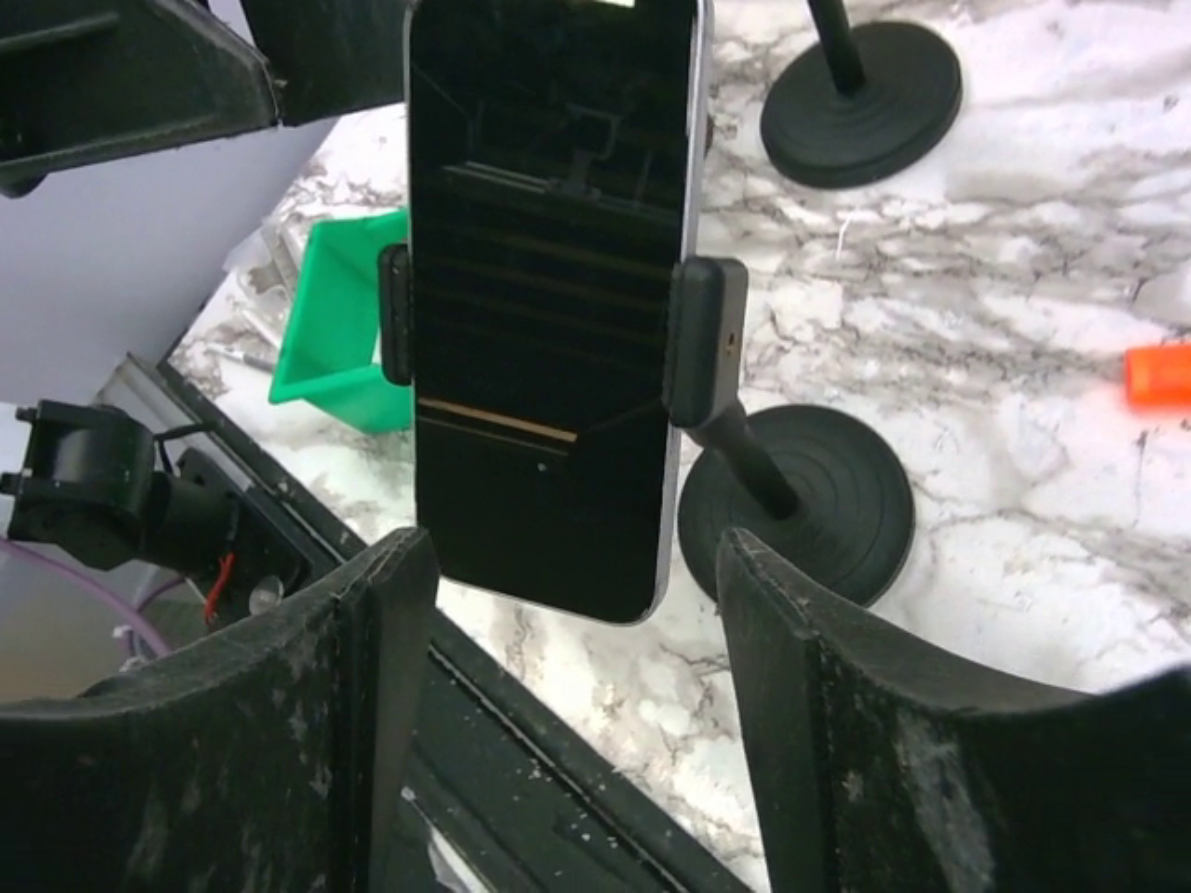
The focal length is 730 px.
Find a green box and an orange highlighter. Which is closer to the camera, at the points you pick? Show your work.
Green box: pixel (345, 317), depth: about 51.3 cm
Orange highlighter: pixel (1156, 371), depth: about 29.7 cm
Depths: 29.7 < 51.3
Closer: orange highlighter
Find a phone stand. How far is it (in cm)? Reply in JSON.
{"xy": [869, 97], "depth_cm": 40.8}
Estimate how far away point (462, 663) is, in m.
0.416
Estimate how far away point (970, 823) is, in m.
0.049
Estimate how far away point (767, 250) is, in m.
0.424
